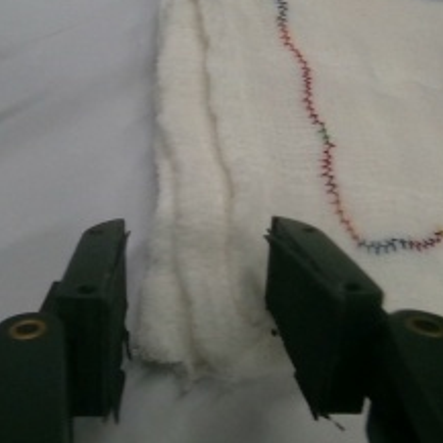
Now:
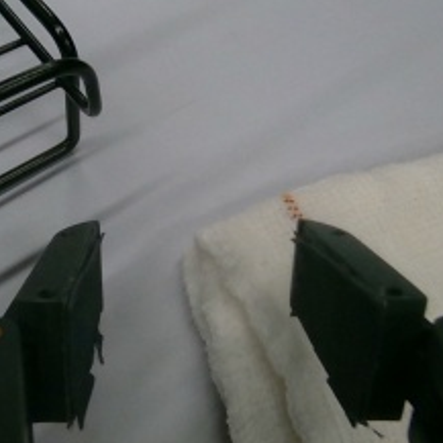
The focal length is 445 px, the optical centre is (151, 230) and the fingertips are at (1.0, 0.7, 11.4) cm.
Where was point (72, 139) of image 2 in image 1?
out of view
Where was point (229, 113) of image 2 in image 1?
[111, 37]
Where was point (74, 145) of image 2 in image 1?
out of view
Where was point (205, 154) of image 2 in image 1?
[83, 75]
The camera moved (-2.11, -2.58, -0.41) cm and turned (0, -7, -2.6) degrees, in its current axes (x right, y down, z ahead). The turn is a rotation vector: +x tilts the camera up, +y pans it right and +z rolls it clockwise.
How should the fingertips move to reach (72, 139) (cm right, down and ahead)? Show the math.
Match in image 1: out of view, so can't triangulate
Depth ~ 14.3 cm
Right of the camera = (x - centre x) * depth / focal length = (72 - 151) * 14.3 / 445 = -2.5 cm
Down from the camera = (y - centre y) * depth / focal length = (139 - 230) * 14.3 / 445 = -2.9 cm
Offset = (right, down, depth) - fingertips = (-2.5, -2.9, 14.3) - (1.0, 0.7, 11.4) = (-3.5, -3.6, 2.9) cm
If I closed now, would that point be between the fingertips? no
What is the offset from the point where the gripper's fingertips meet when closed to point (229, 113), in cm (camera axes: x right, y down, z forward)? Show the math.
Match in image 1: (111, 37)
Lens distortion: small
With the camera's turn undone = (111, 37) rotated by (0, 7, 2.6) degrees = (174, 37)
Disparity in y = 37 - 113 = -76 px
Pixels from centre = 37 - 230 = -193 px
Depth = (focal length * move down - pixels from centre * move ahead) / disparity = (445 * (-2.58) - (-193) * (-0.41)) / (-76) = (-1148.1 - 79.13) / (-76) = -1227.23 / (-76) = 16.1 cm
Right of the camera = (x - centre x) * depth / focal length = (229 - 151) * 16.1 / 445 = 2.8 cm
Down from the camera = (y - centre y) * depth / focal length = (113 - 230) * 16.1 / 445 = -4.2 cm
Offset = (right, down, depth) - fingertips = (2.8, -4.2, 16.1) - (1.0, 0.7, 11.4) = (1.8, -4.9, 4.7) cm
If I closed now, would that point be between the fingertips? no
